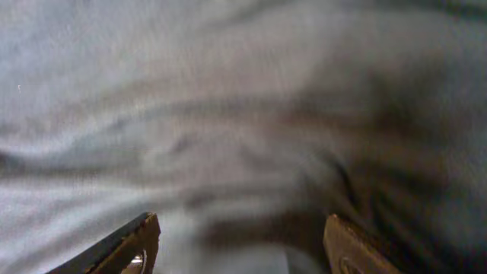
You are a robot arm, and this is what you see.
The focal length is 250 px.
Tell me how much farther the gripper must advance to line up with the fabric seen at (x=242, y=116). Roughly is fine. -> Around 4 centimeters
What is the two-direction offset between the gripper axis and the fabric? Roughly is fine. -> 0 centimeters to the right, 3 centimeters up
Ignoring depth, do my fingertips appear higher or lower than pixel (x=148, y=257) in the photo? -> Higher
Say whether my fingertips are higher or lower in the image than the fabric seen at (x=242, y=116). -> Lower
